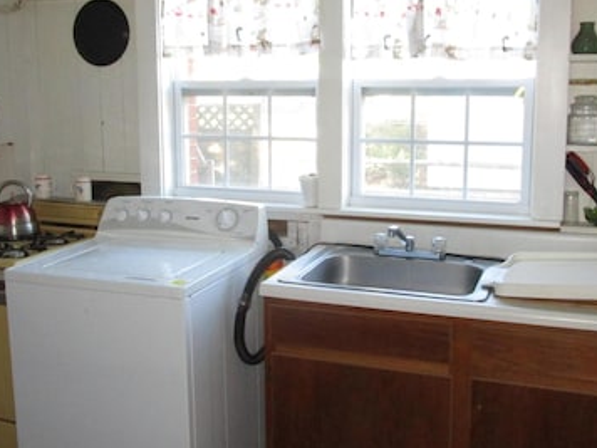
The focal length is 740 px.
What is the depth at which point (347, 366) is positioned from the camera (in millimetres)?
2394

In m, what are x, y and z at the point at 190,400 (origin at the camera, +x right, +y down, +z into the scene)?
(-0.34, 0.55, 2.35)

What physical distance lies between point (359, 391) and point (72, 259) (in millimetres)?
1131

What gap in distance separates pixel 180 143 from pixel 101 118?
0.41 metres

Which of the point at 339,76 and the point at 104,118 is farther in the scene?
the point at 104,118

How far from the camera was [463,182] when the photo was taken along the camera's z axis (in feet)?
9.55

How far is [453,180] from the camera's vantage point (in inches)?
115

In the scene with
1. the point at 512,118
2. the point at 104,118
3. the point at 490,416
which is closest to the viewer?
the point at 490,416

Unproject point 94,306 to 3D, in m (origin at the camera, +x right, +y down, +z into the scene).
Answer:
(-0.66, 0.27, 2.39)

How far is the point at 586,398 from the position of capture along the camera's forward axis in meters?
2.17

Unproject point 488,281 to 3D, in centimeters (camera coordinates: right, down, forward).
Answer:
(61, 18, 240)

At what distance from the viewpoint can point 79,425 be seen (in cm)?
250

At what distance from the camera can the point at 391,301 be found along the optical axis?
2.29m

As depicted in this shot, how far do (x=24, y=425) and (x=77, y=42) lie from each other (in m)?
1.70

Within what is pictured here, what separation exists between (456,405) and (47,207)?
80.9 inches

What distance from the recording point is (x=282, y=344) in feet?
8.09

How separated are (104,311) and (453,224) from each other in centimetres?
131

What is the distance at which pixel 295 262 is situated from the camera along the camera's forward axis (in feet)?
8.75

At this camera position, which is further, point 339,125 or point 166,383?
point 339,125

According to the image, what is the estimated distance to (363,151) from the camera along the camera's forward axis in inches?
119

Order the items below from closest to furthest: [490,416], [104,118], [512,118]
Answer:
[490,416] → [512,118] → [104,118]

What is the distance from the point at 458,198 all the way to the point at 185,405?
1327 mm

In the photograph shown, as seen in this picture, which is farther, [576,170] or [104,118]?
[104,118]
